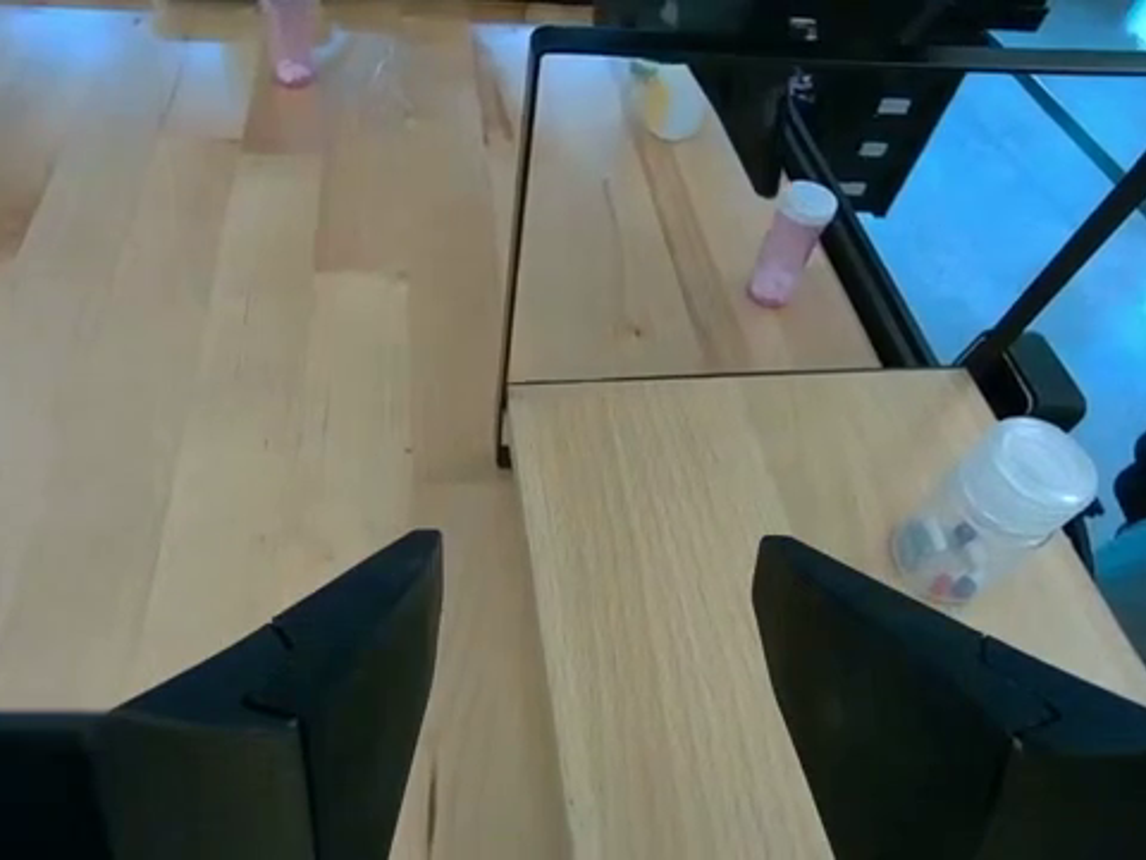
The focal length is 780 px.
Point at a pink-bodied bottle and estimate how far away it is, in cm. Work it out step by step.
Position in the image: (808, 204)
Edge pixels: (759, 301), (818, 183)
Size in pixels = √((818 − 759)² + (301 − 183)²) = 132 px
Actual size ≈ 6.4 cm
Depth = focal length × actual size ÷ size in pixels = 780 × 6.4 ÷ 132 = 37.8 cm
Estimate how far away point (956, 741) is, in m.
0.062
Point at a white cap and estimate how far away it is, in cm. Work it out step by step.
Position in the image: (1027, 474)
Edge pixels: (988, 438), (1069, 519)
Size in pixels = √((1069 − 988)² + (519 − 438)²) = 115 px
Actual size ≈ 3.1 cm
Depth = focal length × actual size ÷ size in pixels = 780 × 3.1 ÷ 115 = 21.0 cm
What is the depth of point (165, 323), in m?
0.358
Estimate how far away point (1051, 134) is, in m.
2.112
